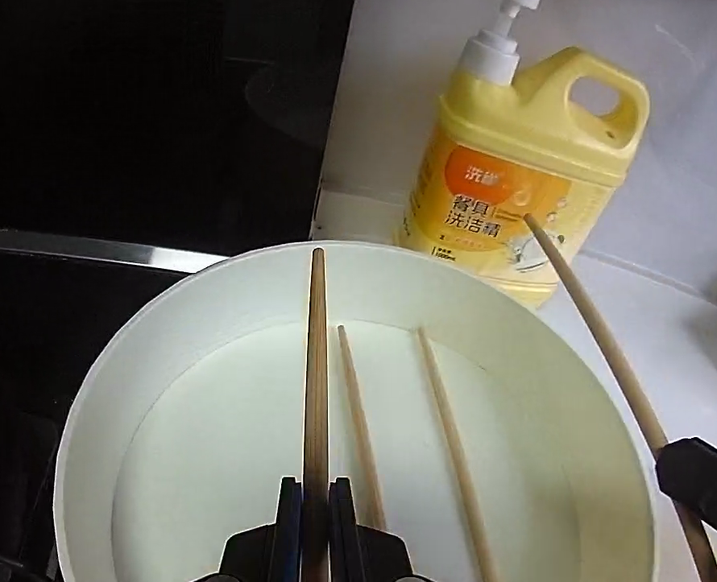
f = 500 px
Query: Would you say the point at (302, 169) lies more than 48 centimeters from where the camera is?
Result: no
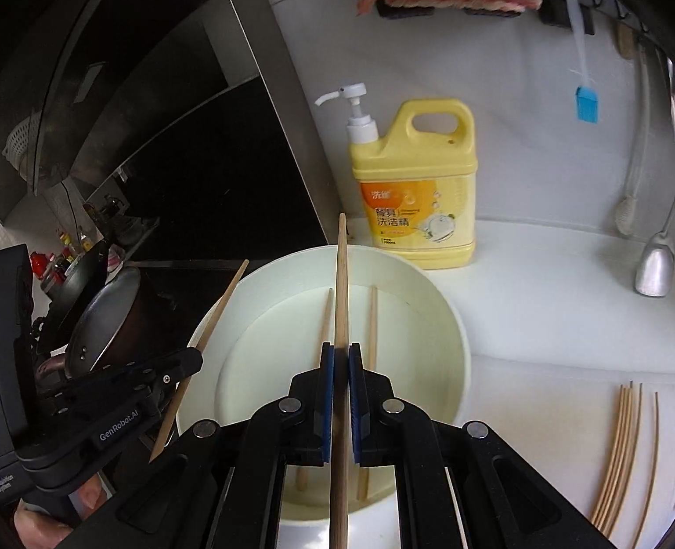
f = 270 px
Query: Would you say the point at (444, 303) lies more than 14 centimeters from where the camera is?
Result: yes
